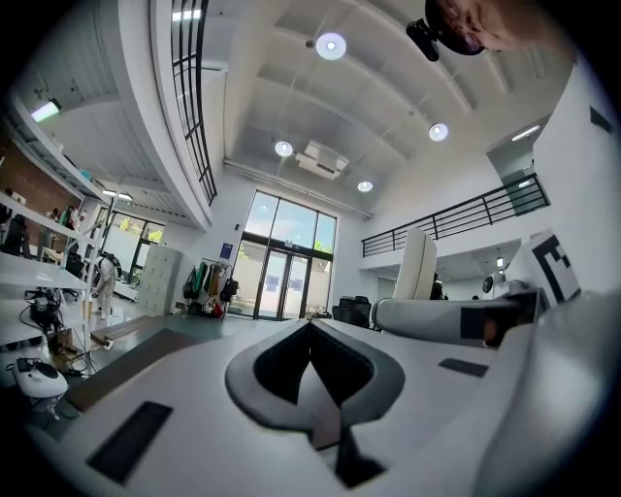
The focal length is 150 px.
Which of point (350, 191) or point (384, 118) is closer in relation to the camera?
point (384, 118)

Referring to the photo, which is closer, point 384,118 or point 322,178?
point 384,118

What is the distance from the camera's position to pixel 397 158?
4436 mm

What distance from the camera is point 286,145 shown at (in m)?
3.630

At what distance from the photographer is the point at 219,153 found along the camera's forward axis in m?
3.495

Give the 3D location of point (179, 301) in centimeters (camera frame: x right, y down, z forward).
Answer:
(-344.3, 142.4, 298.6)

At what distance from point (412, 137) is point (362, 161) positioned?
78.81 inches

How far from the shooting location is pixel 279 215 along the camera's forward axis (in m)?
5.219

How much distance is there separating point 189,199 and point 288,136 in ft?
12.284

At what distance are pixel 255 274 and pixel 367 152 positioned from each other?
5653mm

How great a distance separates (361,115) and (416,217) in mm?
3632

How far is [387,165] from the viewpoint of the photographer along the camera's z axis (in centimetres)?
480.7

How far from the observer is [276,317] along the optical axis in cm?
440.9

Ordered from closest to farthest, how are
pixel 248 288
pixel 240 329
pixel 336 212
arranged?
pixel 240 329
pixel 248 288
pixel 336 212

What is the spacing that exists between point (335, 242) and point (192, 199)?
15.820 ft

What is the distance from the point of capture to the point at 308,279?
16.845 ft

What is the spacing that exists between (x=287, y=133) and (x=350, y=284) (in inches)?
231.30

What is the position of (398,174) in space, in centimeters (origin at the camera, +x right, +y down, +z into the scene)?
(348.8, -288.5, 486.8)

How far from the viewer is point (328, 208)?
19.125ft

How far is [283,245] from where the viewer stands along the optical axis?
16.482 feet

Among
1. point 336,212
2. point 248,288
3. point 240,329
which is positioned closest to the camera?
point 240,329

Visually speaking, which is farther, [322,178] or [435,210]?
[322,178]

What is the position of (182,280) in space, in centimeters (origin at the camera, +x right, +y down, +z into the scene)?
(-338.7, 86.9, 316.4)
